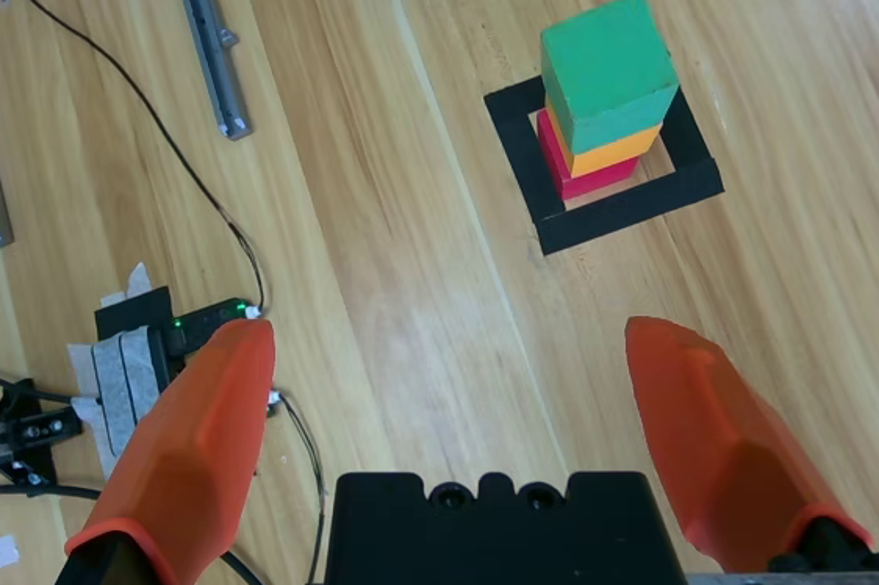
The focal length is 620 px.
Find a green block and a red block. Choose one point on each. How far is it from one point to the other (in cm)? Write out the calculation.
Green block: at (609, 77), depth: about 22.8 cm
Red block: at (571, 186), depth: about 32.4 cm
Difference across the image: about 2.4 cm
Depth difference = 32.4 - 22.8 = 9.6 cm
Distance = sqrt(difference across the image^2 + depth difference^2) = sqrt(2.4^2 + 9.6^2) = 9.9 cm
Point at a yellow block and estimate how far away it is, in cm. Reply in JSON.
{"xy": [631, 147], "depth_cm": 28.0}
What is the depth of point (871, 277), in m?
0.310
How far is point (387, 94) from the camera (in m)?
0.372
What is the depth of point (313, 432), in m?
0.364
